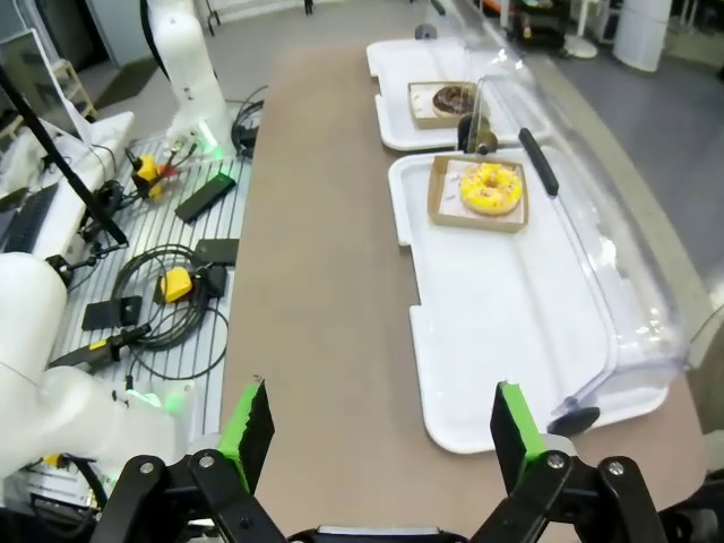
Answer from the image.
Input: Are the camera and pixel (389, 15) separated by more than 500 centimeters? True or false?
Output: False
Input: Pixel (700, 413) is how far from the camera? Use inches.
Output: 15.6 inches
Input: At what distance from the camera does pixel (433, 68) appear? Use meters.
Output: 0.853 meters
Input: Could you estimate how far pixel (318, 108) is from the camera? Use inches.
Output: 31.6 inches
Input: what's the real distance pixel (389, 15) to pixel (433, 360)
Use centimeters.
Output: 348.9 centimeters
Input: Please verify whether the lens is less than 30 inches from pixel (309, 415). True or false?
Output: True
